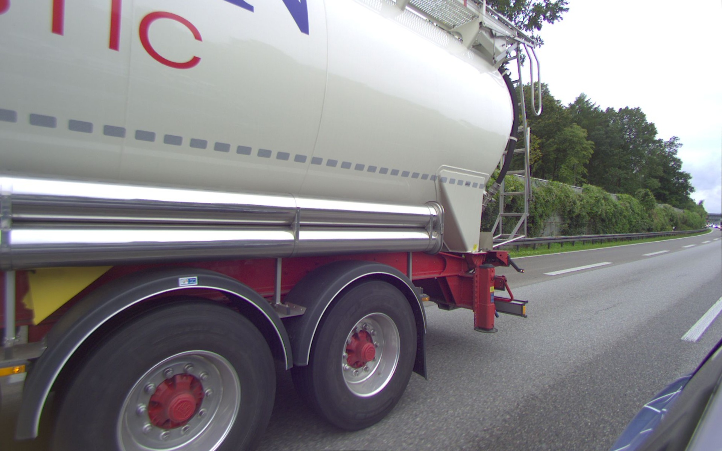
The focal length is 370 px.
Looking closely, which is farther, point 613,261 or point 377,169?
point 613,261

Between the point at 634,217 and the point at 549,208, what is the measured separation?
19700 millimetres

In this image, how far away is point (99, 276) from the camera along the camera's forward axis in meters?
2.04

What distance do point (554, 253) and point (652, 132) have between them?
2782 inches

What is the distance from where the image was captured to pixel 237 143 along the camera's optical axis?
2155mm

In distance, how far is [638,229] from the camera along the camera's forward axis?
38475mm

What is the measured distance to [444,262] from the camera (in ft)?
13.6

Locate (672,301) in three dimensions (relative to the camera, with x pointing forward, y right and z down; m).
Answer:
(7.19, 6.09, 1.50)

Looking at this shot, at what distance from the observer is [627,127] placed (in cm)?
6948

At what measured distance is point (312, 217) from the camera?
246 cm

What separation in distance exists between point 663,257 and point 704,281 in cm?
879

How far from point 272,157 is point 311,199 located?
42cm

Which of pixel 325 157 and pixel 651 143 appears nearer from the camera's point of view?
pixel 325 157

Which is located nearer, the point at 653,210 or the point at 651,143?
the point at 653,210

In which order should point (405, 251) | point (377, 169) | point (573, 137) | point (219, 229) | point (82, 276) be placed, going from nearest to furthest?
1. point (82, 276)
2. point (377, 169)
3. point (405, 251)
4. point (219, 229)
5. point (573, 137)

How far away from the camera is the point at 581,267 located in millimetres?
12809

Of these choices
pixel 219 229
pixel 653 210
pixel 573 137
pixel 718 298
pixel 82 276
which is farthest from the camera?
pixel 573 137

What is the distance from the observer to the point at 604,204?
99.3 ft

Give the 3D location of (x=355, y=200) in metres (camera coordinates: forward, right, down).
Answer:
(2.91, 0.00, -0.15)

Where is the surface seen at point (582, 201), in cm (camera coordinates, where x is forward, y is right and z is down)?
(2748, 1666, -140)

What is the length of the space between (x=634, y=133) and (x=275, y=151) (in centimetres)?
8508

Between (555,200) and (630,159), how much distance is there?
60.7 metres

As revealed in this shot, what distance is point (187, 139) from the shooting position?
1.94 m
